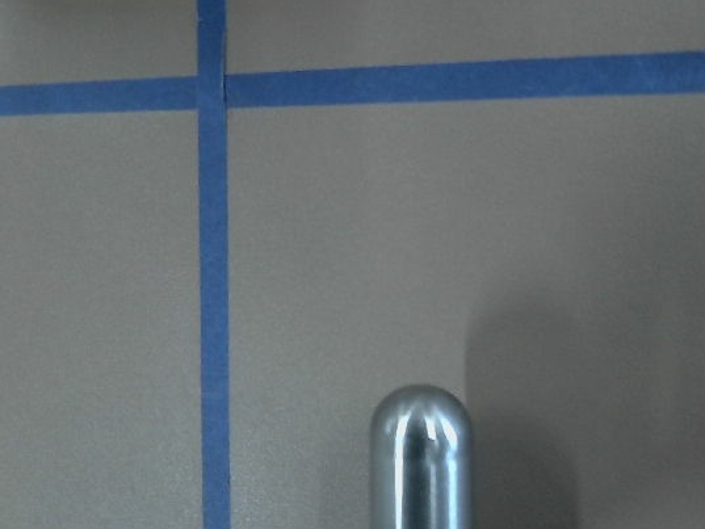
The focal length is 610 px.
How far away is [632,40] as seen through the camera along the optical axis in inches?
5.72

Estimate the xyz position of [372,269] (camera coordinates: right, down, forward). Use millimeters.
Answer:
(6, 1, 172)

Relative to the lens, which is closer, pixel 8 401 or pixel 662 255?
pixel 662 255

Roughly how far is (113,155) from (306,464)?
0.114 m

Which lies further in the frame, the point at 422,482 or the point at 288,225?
the point at 288,225

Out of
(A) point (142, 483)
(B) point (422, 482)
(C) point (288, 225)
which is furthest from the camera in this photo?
(A) point (142, 483)

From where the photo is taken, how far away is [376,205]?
0.170 m

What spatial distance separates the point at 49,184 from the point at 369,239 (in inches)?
4.43

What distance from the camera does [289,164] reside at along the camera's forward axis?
7.00 inches

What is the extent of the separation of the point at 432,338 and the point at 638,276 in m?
0.055

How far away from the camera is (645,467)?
0.153m

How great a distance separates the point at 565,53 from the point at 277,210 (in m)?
0.089

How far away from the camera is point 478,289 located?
0.163 meters

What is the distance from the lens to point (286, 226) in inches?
7.08

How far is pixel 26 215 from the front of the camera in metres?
0.211

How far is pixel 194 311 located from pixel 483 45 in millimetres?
115

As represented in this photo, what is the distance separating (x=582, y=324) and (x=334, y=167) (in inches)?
3.13

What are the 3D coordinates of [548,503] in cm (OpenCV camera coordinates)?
(5.3, 6.4, 16.2)

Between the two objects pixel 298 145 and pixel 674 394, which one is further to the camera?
pixel 298 145

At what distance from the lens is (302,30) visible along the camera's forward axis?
173 millimetres

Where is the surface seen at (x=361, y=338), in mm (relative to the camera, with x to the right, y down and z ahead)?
(3, 21, 175)

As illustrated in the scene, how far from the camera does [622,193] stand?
5.87 inches

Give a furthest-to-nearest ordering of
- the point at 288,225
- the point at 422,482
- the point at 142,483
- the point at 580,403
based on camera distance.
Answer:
the point at 142,483 > the point at 288,225 > the point at 580,403 > the point at 422,482
